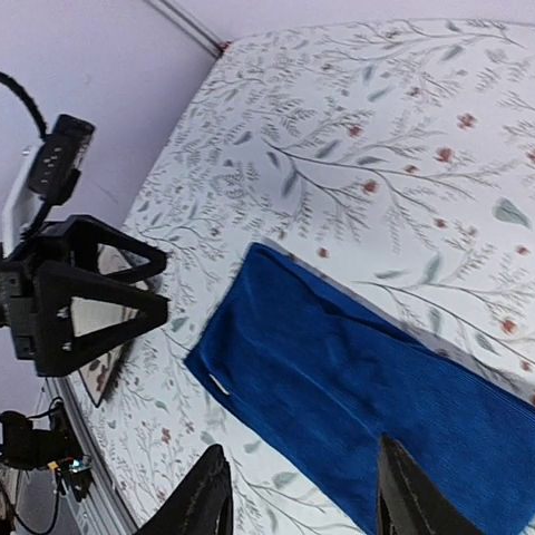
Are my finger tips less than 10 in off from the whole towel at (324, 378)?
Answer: yes
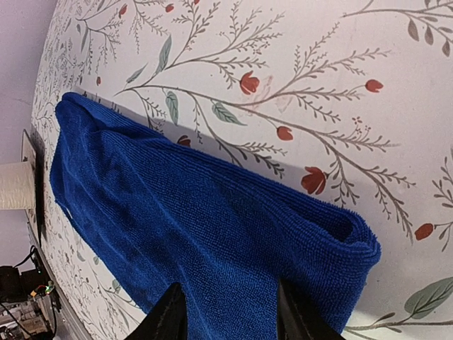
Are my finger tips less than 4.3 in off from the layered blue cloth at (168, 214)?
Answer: yes
